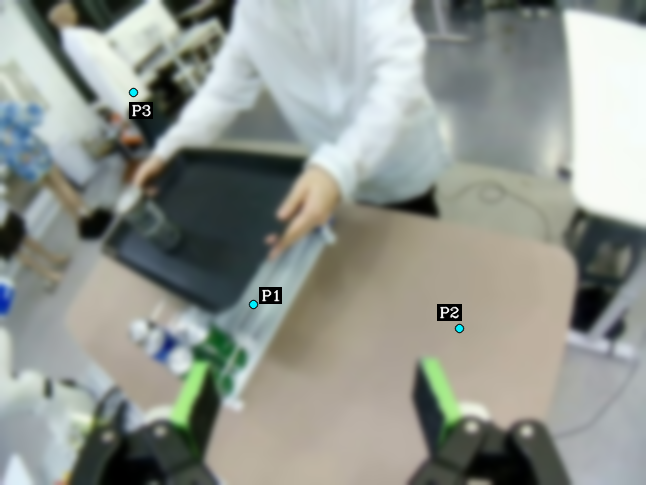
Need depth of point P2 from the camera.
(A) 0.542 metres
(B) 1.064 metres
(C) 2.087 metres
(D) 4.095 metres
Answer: (A)
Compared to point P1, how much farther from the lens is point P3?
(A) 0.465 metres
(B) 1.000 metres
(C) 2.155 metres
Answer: (B)
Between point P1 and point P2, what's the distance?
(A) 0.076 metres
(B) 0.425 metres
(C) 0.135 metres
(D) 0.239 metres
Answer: (B)
